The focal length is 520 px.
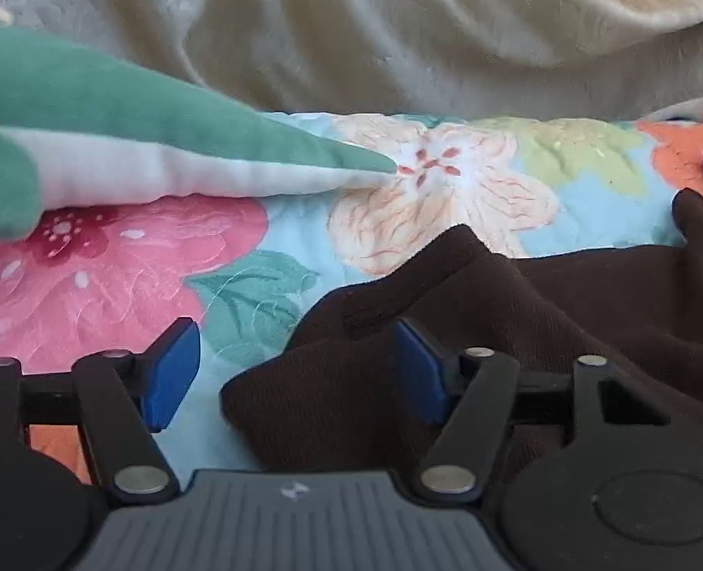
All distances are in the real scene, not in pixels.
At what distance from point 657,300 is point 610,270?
28 mm

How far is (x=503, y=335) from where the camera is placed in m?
0.173

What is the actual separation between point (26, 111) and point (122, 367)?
0.111m

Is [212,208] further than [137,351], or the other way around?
[212,208]

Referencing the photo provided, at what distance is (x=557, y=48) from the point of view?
458 millimetres

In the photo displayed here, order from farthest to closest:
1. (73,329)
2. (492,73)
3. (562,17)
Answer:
1. (492,73)
2. (562,17)
3. (73,329)

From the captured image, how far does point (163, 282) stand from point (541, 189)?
20.4 centimetres

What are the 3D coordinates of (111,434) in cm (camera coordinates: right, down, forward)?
(-3.5, 2.4, 7.2)

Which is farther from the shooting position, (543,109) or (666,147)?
(543,109)

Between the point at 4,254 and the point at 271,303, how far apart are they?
11.2cm

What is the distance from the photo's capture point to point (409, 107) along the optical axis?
20.83 inches

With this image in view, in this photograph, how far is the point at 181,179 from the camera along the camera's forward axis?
7.64 inches

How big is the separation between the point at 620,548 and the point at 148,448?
64 millimetres

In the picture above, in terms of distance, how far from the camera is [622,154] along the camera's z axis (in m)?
0.320

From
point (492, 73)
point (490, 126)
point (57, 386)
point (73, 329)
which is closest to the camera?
point (57, 386)

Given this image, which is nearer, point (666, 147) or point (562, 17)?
point (666, 147)

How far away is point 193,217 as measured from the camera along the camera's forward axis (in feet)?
0.696

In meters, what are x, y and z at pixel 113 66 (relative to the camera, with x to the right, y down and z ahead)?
(-0.093, -0.085, 0.177)

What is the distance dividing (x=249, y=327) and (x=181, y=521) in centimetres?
13.4

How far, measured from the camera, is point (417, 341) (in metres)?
0.127

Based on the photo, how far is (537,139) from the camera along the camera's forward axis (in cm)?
31.1

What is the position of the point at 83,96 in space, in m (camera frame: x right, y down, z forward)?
(-0.097, -0.067, 0.163)

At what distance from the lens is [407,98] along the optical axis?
0.521 meters
